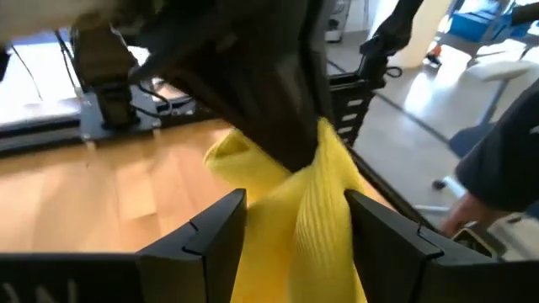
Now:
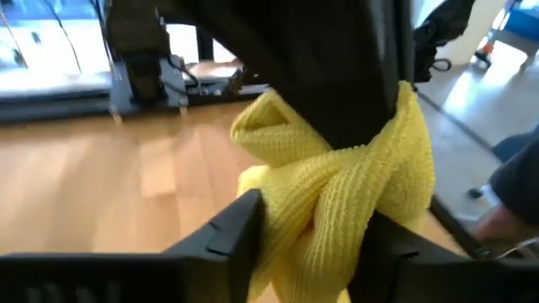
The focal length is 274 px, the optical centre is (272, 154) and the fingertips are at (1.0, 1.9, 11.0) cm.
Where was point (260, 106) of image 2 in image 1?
[226, 140]
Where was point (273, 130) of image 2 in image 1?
[238, 156]
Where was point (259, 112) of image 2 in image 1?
[225, 144]
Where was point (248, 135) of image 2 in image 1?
[218, 161]
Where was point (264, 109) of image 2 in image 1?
[229, 142]
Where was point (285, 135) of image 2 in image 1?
[248, 160]
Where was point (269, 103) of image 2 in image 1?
[233, 137]
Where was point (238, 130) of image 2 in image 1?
[209, 159]
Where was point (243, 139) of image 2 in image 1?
[214, 165]
